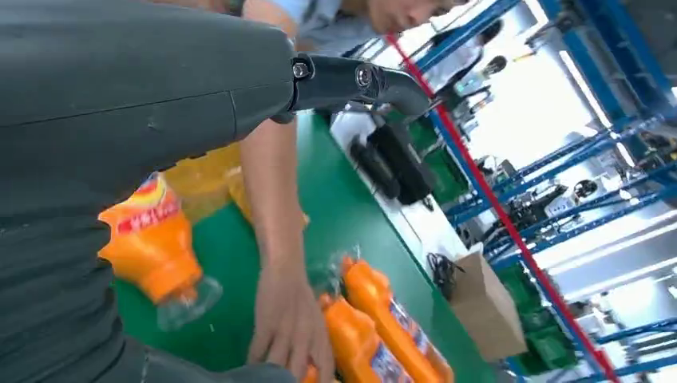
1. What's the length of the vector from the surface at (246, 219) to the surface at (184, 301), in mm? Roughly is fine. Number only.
180
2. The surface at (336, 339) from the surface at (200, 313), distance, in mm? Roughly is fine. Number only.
182
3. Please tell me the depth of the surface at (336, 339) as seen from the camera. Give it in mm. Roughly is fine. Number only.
450
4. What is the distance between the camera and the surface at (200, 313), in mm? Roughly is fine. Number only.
354
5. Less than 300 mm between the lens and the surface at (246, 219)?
no
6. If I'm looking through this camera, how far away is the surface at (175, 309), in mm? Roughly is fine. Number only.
324
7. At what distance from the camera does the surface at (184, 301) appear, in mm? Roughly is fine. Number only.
329
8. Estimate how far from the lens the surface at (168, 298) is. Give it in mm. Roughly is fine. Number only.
314
